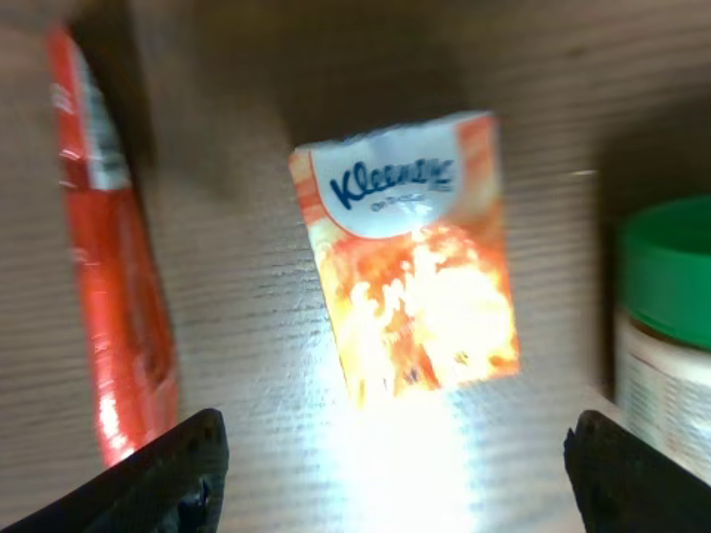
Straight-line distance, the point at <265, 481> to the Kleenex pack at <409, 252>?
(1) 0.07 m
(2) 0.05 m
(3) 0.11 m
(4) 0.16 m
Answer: 3
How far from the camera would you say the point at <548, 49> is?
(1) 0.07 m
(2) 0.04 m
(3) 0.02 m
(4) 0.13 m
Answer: 4
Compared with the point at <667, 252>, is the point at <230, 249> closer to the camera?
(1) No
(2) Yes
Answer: 1
